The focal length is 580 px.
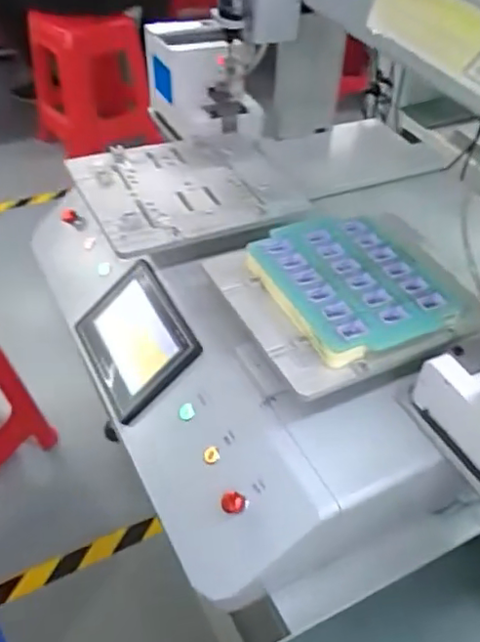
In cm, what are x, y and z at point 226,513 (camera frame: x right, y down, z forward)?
(-1.4, 20.9, 61.5)

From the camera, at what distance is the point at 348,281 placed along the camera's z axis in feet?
2.225

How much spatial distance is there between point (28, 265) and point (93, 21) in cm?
101.2

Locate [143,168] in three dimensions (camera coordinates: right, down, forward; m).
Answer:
(-0.139, -0.221, 0.905)

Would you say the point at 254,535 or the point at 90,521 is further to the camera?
the point at 90,521

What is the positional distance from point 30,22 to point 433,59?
214.4 cm

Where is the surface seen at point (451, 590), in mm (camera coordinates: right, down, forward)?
(228, 291, 586)

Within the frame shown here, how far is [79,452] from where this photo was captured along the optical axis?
156.4cm

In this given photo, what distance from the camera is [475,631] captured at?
1.827ft

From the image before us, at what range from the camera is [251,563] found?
1.891 ft

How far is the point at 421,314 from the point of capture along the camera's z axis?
0.639 m

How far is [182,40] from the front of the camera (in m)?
1.031

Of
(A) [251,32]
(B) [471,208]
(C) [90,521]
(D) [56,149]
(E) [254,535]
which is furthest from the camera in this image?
(D) [56,149]

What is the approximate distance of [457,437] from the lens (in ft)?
1.923

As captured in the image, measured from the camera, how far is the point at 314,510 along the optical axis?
573 millimetres

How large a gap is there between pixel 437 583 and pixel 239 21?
81.1 centimetres

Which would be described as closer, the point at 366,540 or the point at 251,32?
the point at 366,540

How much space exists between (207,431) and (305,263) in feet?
0.756

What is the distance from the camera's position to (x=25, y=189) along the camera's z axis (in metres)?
2.437

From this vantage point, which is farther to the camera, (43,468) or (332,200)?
(43,468)

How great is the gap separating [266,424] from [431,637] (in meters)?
0.287

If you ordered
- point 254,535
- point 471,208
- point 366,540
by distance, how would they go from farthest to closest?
point 471,208 → point 366,540 → point 254,535

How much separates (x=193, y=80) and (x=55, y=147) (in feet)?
5.542
